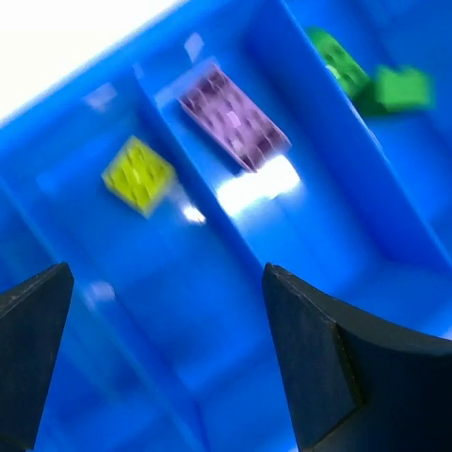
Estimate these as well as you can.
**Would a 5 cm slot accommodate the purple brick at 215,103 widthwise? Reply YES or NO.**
YES.

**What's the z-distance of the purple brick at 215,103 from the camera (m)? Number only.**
0.216

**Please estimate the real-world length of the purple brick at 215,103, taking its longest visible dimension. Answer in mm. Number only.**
60

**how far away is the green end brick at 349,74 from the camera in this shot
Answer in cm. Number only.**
22.0

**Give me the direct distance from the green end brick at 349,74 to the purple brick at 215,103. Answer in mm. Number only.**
84

